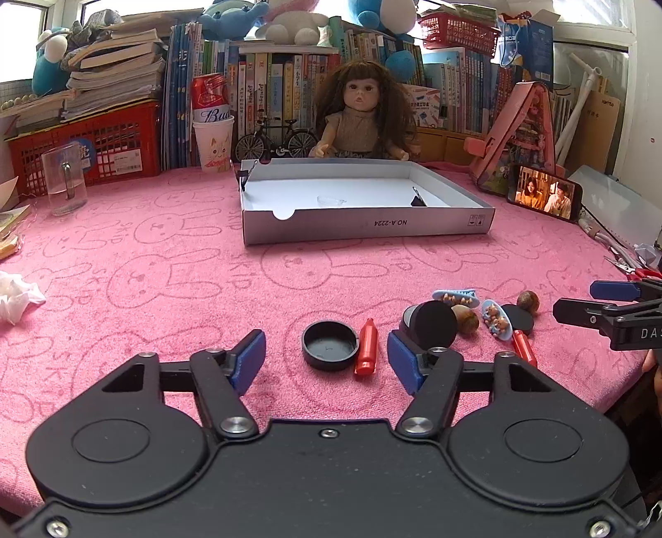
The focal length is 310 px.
- In terms of distance to the camera, which is greater: the spot at (389, 417) or the spot at (385, 139)?
= spot at (385, 139)
- Range to the spot at (246, 30), in centimetres? Roughly is fine. Digits only.
= 50
- Which is closer to the camera if you compare the spot at (224, 147) and the spot at (486, 369)?
= spot at (486, 369)
- At what distance from the camera does the spot at (441, 132) appear, in centimetres? Roughly is fine. Digits only.
= 65
- what is distance of the spot at (200, 11) to the camera
In centimetres, please. Roughly is fine. Digits only.
= 43
- Can you estimate how far the spot at (389, 417) is from the spot at (246, 30), in centimetres? Roughly is fine. Digits only.
= 70
